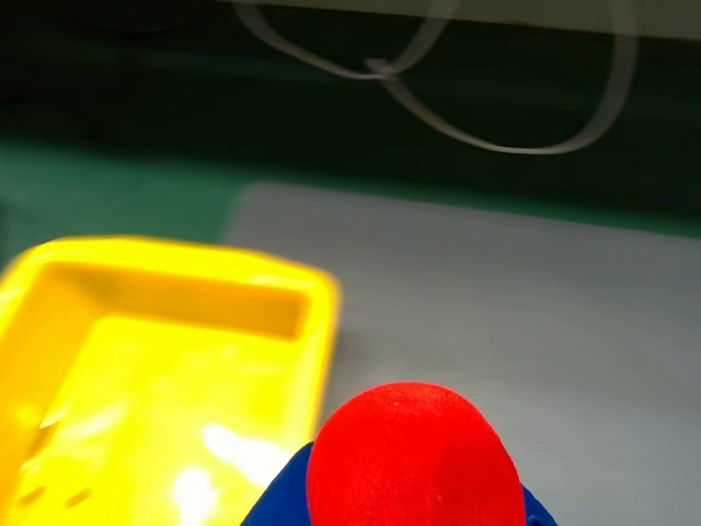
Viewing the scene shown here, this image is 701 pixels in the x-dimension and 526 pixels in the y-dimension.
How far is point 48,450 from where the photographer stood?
0.16 m

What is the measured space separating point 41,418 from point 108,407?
0.03 m

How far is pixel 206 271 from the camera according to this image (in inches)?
6.10

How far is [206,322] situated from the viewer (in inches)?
7.16

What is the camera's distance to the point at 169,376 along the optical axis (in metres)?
0.17

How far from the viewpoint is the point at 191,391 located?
17.2cm

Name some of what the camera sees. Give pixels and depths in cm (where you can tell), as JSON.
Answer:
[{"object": "red ball", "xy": [415, 461]}, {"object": "yellow bin", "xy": [165, 285], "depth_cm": 16.2}]

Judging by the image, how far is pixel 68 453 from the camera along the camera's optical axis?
15.8 centimetres

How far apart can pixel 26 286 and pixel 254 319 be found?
0.290 ft

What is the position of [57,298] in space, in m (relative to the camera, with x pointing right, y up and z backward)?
(-0.123, -0.013, -0.161)

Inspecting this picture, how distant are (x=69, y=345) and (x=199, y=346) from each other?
55 mm

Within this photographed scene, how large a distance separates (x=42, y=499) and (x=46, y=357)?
2.20 inches

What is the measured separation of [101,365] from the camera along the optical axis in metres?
0.17

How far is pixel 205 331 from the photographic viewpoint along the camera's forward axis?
0.18m

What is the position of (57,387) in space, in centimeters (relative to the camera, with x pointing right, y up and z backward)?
(-12.7, -5.2, -16.5)
